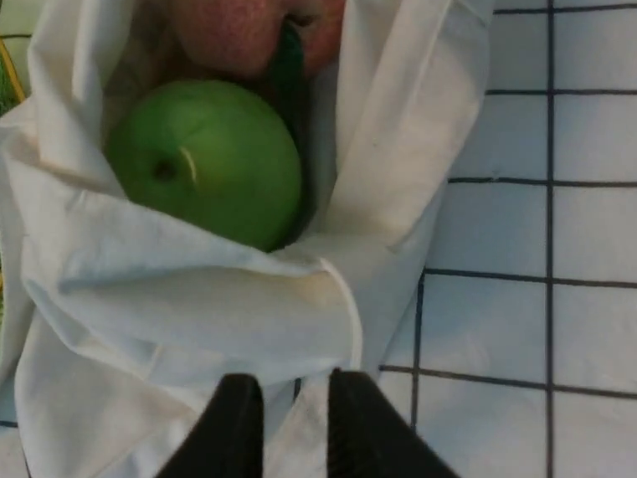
The soft off-white cloth bag located at (185,310) and the white checkered tablecloth located at (619,235) sit about 176 mm from each other.
From the lens, the white checkered tablecloth located at (619,235) is about 311 mm away.
The soft off-white cloth bag located at (185,310) lies at roughly 251 mm from the camera.
From the viewpoint of this photo, the smooth round green apple located at (205,161) is 273 mm away.
Point (160,87) appears at a camera distance of 293 mm.
The distance between the lens and point (162,404) is 313 mm.
